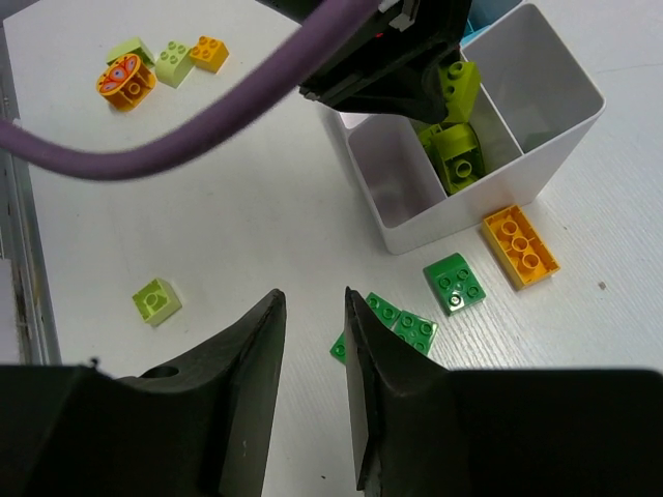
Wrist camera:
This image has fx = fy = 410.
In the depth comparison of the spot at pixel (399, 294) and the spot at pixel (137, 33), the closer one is the spot at pixel (399, 294).
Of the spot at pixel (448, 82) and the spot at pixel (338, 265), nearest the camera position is the spot at pixel (448, 82).
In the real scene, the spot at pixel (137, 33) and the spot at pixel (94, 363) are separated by 0.428 metres, point to point.
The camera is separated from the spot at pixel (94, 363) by 0.395 metres.
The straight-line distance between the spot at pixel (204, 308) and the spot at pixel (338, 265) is 0.136 metres.
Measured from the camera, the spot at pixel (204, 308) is 0.393 metres away.
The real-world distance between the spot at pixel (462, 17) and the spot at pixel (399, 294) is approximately 0.245 metres.
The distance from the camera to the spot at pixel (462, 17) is 0.149 metres.
